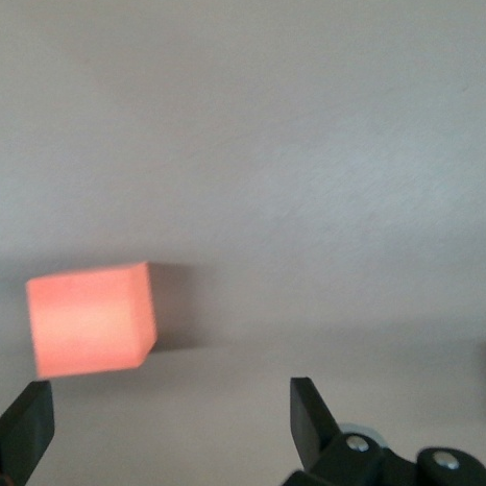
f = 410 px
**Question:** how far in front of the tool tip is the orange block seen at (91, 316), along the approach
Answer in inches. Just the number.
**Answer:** 2.9

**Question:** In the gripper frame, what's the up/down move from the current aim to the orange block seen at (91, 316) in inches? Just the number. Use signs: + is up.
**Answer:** +0.2

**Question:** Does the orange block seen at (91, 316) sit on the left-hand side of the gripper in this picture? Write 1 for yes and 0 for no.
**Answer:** 1

